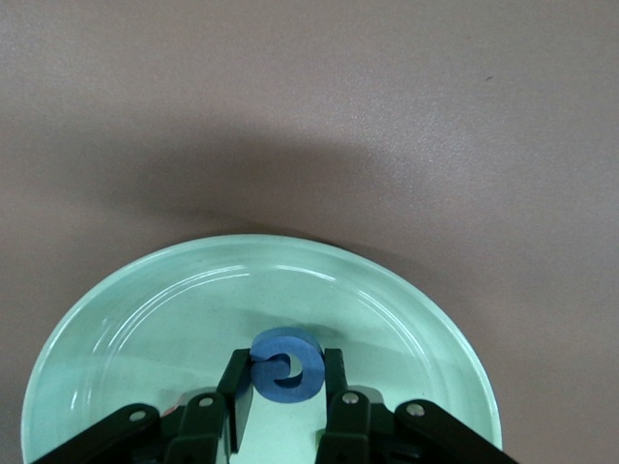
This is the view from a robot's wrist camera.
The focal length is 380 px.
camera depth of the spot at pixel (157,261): 14.0 cm
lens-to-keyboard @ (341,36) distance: can't see any keyboard
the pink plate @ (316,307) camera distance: not in frame
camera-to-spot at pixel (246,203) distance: 15.7 cm
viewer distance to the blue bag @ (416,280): no blue bag in this image
